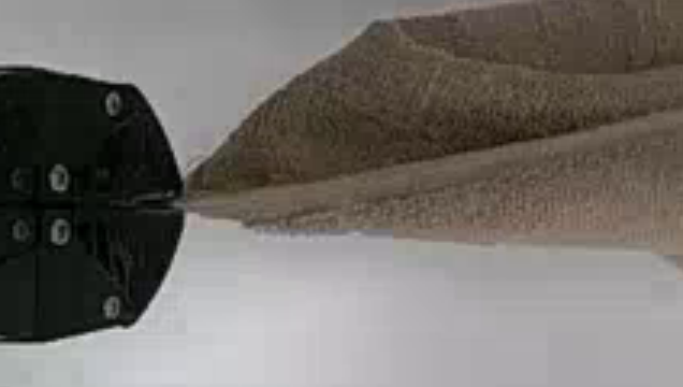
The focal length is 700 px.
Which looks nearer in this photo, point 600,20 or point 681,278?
point 600,20

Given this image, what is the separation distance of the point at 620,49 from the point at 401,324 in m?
0.162

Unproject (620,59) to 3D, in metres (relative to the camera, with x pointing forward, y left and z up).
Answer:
(0.261, -0.108, 0.052)

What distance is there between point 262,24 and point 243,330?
14.4 cm

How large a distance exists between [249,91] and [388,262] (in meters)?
0.100

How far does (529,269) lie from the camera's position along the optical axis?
325 mm

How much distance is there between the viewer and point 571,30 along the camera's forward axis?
257 mm

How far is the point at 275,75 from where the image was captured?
28.3 cm

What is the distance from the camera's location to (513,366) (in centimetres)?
35.3

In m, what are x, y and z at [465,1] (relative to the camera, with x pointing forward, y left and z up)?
(0.275, -0.050, 0.076)

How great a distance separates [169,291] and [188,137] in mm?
76

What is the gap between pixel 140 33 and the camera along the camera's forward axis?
0.271 m

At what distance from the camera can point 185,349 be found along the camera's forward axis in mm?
341

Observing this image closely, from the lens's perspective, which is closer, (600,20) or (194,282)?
(600,20)

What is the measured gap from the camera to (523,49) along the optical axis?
255 mm

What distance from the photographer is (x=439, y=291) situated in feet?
1.083

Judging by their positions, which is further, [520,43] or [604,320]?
[604,320]
